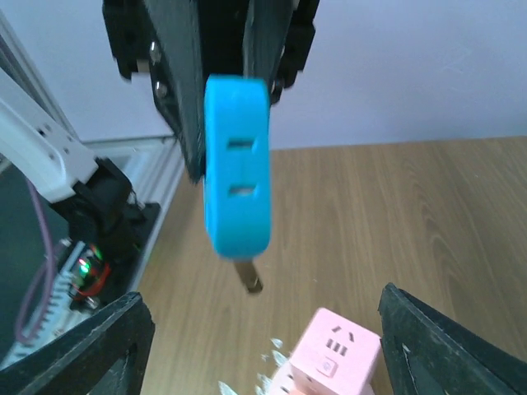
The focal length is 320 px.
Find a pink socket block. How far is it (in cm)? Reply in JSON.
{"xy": [333, 358], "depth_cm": 26.2}
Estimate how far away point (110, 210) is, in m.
0.397
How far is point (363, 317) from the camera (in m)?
0.374
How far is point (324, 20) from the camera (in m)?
0.522
